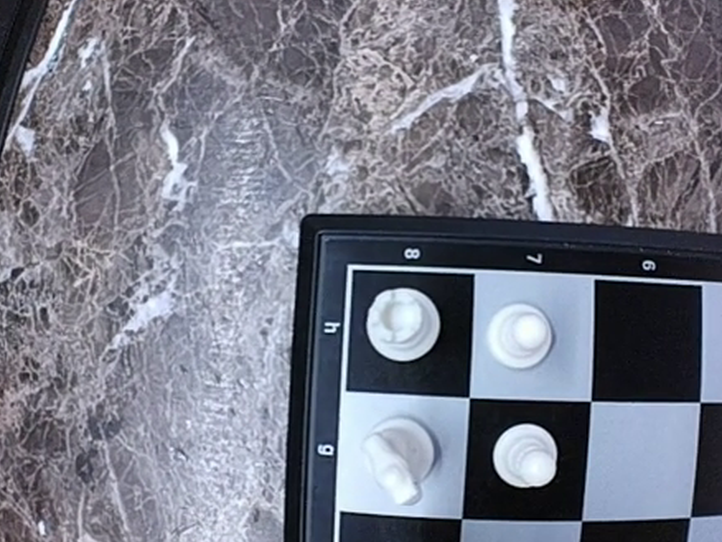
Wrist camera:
Between the spot at [322, 9] and the board at [650, 341], the one more in the foreground is the board at [650, 341].
From the viewpoint of this photo, the rook at [404, 323] is 13.3 centimeters away.
In camera coordinates, the knight at [401, 458] has a depth of 12.2 centimeters.
In this image, the depth of the spot at [508, 439] is roughly 12.9 centimeters.
As far as I can tell, the spot at [569, 228] is 14.1 centimeters from the camera.
Comparing the spot at [622, 282] and the spot at [419, 7], the more distant object is the spot at [419, 7].
